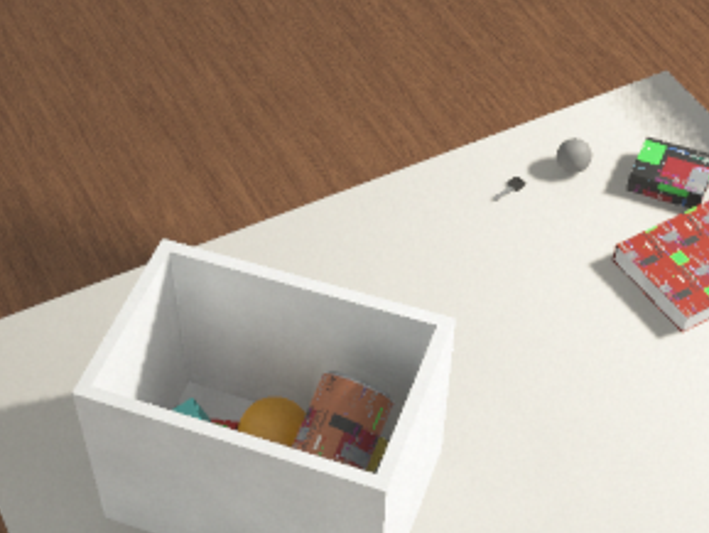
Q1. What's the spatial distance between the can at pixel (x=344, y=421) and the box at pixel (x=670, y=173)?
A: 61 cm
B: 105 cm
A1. A

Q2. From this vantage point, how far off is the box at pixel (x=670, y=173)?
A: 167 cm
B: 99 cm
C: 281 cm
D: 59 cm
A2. A

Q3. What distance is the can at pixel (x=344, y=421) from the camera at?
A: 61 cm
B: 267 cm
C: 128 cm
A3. C

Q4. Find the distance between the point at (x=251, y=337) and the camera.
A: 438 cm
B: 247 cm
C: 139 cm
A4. C

